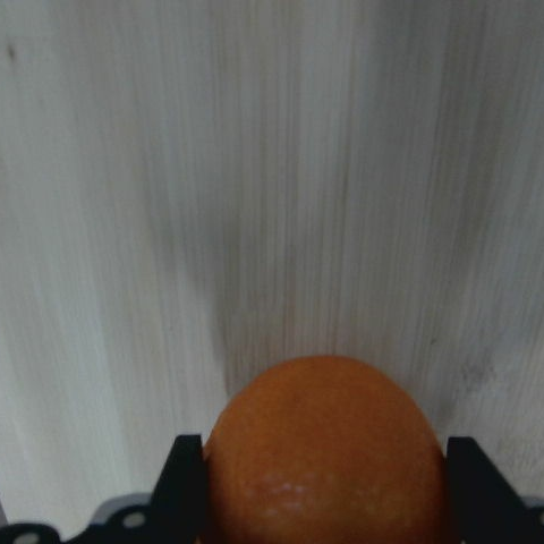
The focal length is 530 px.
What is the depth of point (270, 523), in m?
0.119
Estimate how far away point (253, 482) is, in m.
0.124
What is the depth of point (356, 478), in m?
0.121
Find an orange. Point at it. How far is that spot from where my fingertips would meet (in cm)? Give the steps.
Where the fingertips would meet: pixel (321, 462), depth ≈ 16.0 cm
Orange: pixel (324, 456), depth ≈ 12.4 cm
Ahead = object depth − fingertip depth = 12.4 − 16.0 = -3.6 cm
Right of the fingertips ≈ -0.2 cm
Down from the fingertips ≈ -1.4 cm
Total distance = √(ahead² + right² + down²) = √((-3.6)² + (-0.2)² + (-1.4)²) = 3.9 cm
